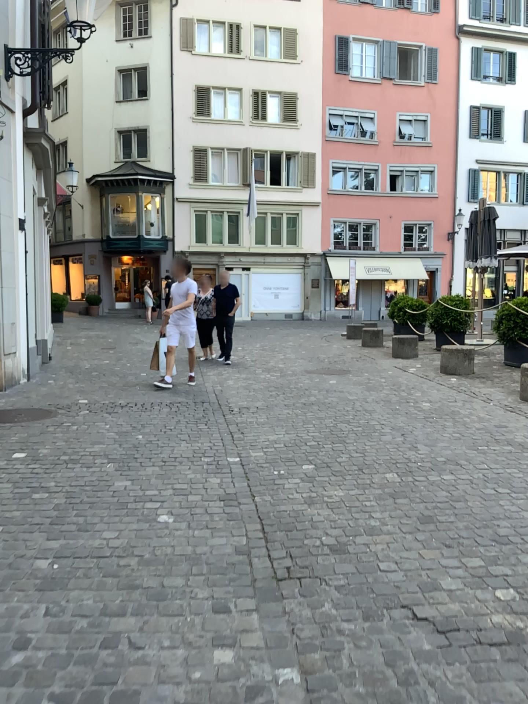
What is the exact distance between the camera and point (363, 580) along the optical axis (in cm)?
259

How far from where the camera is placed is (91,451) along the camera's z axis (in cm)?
447

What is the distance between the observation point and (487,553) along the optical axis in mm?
2814

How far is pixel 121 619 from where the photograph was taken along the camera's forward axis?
228 centimetres

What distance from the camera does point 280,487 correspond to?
149 inches

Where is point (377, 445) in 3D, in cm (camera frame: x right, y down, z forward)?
(91, 81, 469)

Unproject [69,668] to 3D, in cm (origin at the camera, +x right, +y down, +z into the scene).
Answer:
(-65, 109, 198)

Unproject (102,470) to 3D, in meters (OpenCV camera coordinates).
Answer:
(-1.11, 0.87, 4.05)

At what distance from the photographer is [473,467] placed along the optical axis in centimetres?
412

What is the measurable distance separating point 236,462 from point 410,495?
1306 millimetres

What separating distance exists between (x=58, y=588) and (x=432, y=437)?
3.33 m

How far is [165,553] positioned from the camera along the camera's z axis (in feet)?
9.37

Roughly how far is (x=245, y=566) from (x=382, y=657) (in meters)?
0.84

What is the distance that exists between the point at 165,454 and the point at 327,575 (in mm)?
2099

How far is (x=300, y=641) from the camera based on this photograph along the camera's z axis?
7.09 feet

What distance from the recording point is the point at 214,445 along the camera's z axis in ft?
15.4

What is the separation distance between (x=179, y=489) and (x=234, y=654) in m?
1.72
